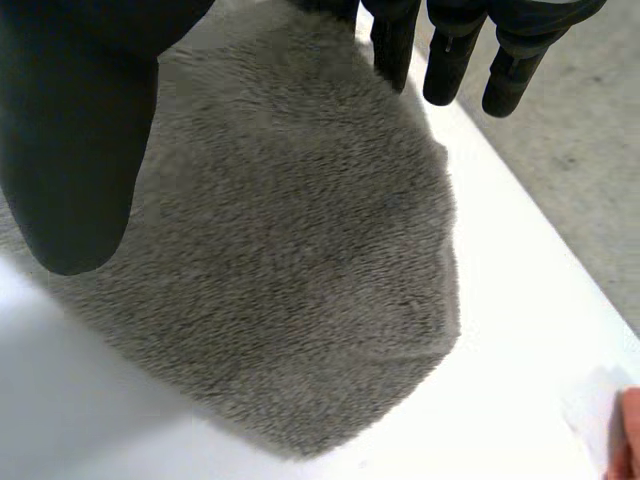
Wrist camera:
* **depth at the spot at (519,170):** 652 mm
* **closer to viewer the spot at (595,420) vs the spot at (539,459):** the spot at (539,459)
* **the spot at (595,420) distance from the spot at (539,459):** 121 mm
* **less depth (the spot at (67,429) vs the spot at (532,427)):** the spot at (67,429)
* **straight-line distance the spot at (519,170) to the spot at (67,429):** 695 mm
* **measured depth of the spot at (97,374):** 137 mm
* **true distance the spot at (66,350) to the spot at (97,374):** 13 mm
